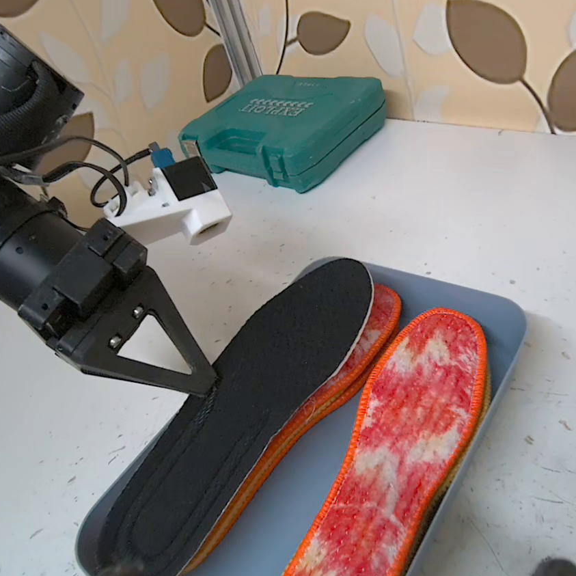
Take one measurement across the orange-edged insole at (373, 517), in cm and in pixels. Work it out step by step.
True size ≈ 5.3 cm
Edge pixels: (328, 497), (418, 538)
Apparent size = sqrt((418 - 328)^2 + (538 - 497)^2) = 99 px
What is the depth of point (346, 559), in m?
0.24
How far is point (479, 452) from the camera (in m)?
0.29
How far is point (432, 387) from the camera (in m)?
0.29
